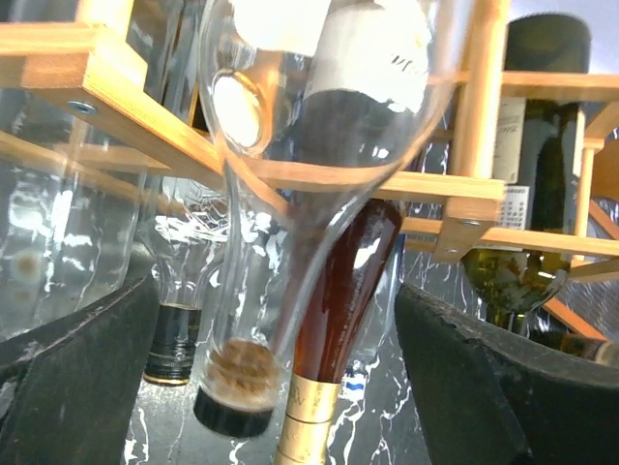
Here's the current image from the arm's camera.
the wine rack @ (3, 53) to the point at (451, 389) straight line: 138 mm
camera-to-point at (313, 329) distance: 235 mm
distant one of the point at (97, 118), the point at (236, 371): The point at (236, 371)
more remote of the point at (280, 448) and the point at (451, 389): The point at (280, 448)
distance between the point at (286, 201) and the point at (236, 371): 62 mm
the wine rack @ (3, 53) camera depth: 99 mm
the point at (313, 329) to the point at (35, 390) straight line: 173 mm
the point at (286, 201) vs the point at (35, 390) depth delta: 73 mm
